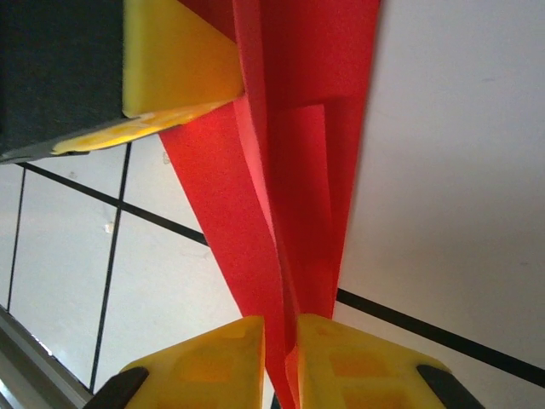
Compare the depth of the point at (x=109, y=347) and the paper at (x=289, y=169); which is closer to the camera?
the paper at (x=289, y=169)
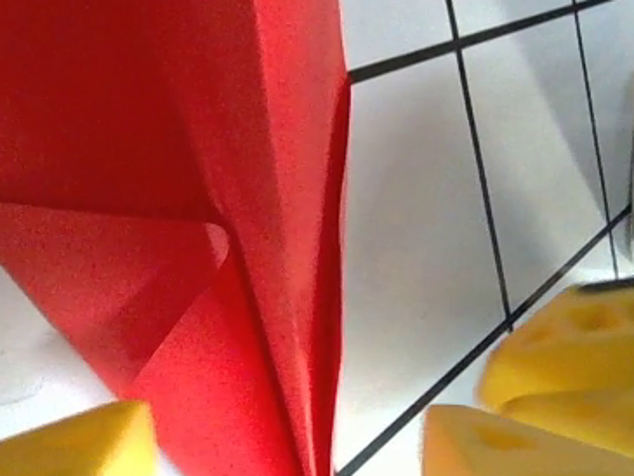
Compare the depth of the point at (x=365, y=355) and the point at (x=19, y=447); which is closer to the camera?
the point at (x=19, y=447)
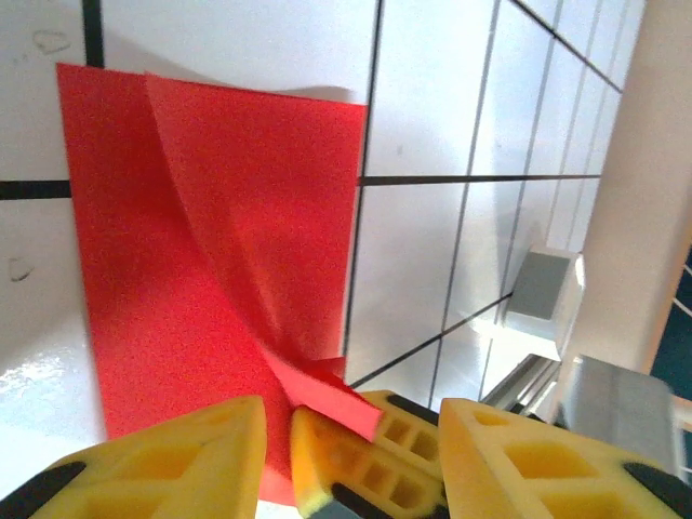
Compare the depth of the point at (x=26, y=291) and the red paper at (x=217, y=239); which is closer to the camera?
the point at (x=26, y=291)
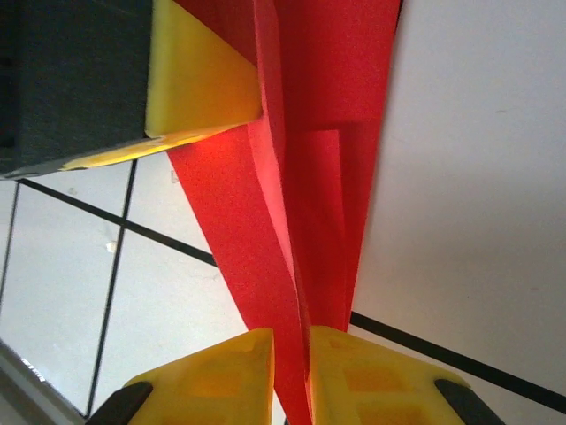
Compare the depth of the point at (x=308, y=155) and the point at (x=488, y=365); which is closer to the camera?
the point at (x=488, y=365)
